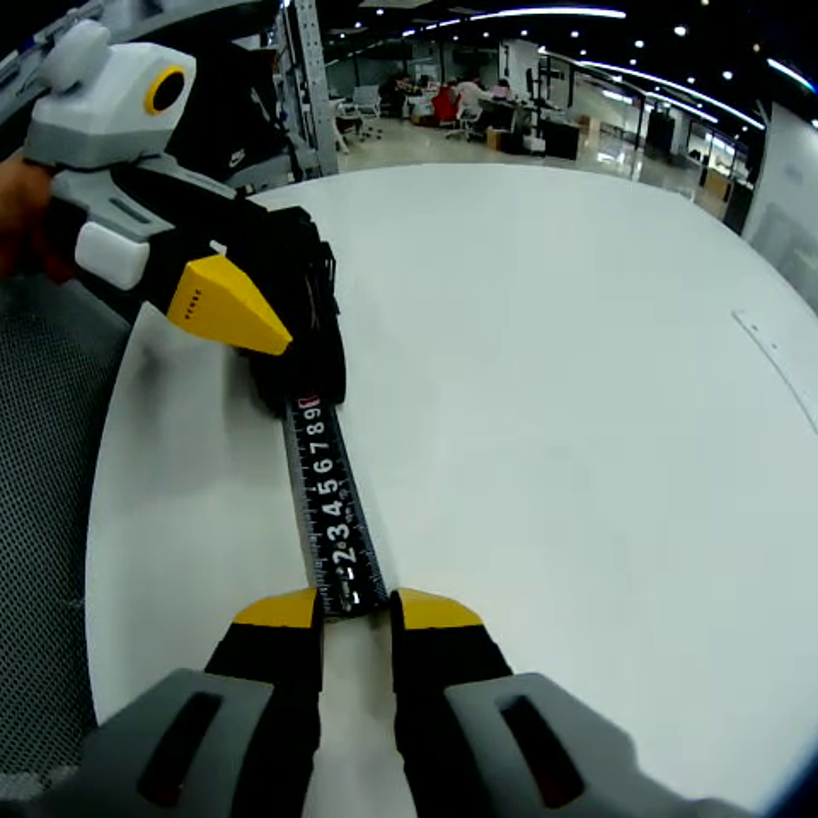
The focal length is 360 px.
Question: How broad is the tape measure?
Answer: 24 millimetres

